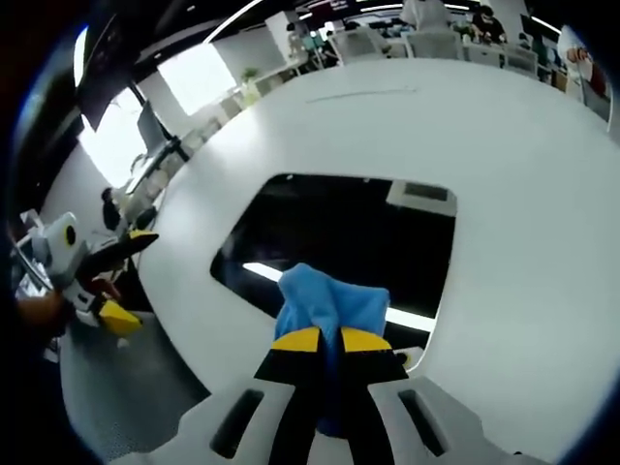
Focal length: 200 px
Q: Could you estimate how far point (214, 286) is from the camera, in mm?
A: about 198 millimetres
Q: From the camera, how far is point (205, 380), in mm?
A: about 136 millimetres
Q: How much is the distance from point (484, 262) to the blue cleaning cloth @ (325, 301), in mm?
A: about 123 millimetres
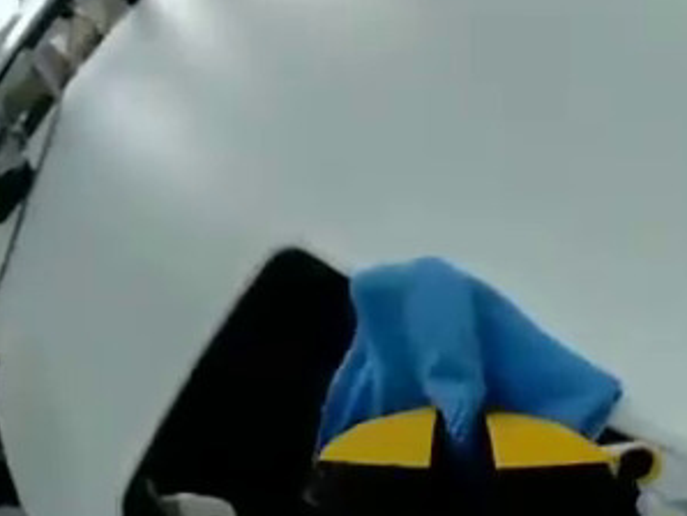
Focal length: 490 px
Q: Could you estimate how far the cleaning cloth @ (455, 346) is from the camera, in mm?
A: about 117 millimetres
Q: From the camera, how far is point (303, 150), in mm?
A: about 229 millimetres
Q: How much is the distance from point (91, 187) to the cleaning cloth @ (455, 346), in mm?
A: about 338 millimetres
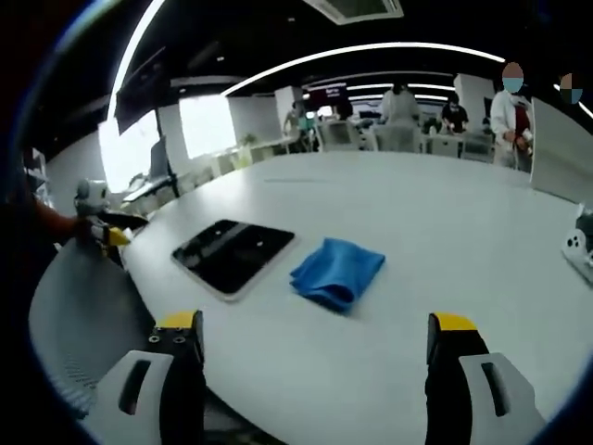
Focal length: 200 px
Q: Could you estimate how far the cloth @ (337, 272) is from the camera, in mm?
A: about 199 millimetres
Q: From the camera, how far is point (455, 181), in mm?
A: about 484 millimetres
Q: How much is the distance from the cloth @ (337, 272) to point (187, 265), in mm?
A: about 257 millimetres
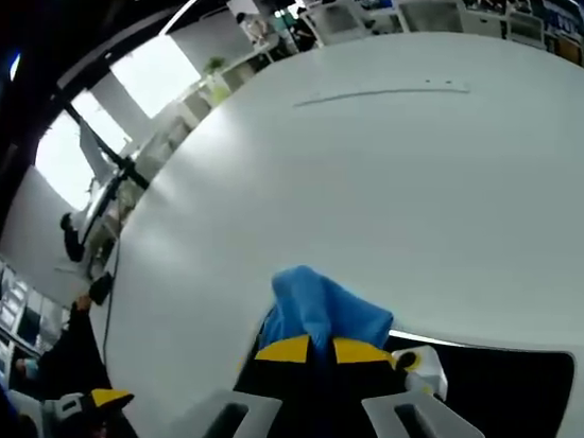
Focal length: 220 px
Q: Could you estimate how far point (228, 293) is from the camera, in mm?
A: about 189 millimetres
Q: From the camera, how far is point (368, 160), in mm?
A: about 205 millimetres
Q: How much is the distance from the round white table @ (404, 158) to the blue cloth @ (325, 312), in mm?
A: about 158 millimetres
